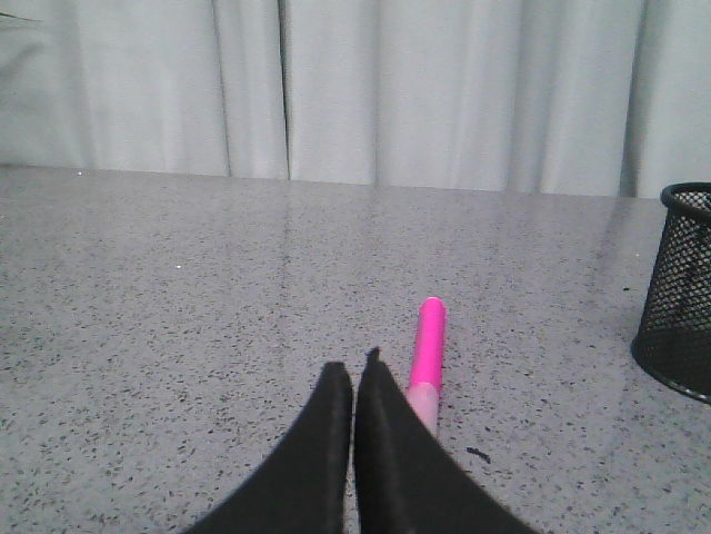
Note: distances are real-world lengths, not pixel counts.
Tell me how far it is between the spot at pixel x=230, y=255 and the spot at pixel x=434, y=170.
32 centimetres
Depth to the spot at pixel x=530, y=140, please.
66 centimetres
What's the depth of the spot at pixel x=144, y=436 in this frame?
24 centimetres
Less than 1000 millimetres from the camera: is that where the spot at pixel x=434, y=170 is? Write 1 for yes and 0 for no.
1
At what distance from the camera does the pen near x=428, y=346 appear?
30 centimetres
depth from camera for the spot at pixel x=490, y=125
63 centimetres
